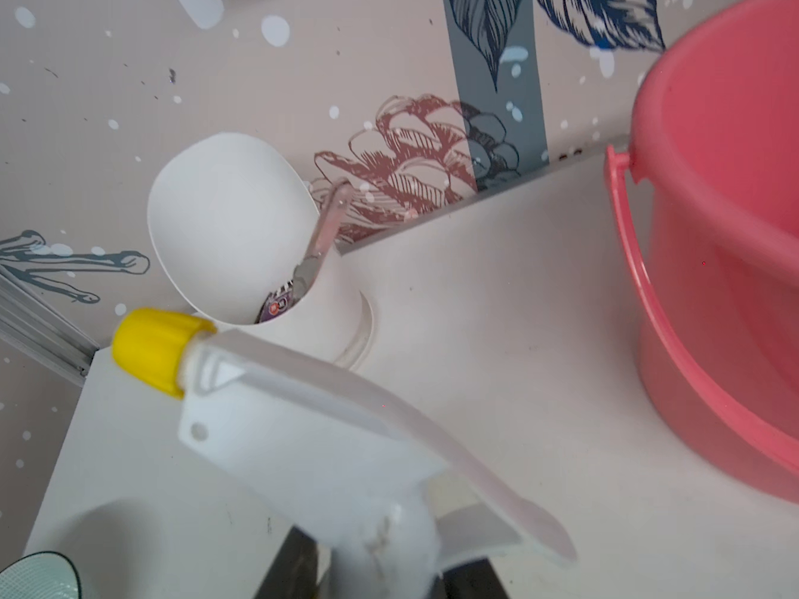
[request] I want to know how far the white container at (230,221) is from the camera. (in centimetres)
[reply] 32.0
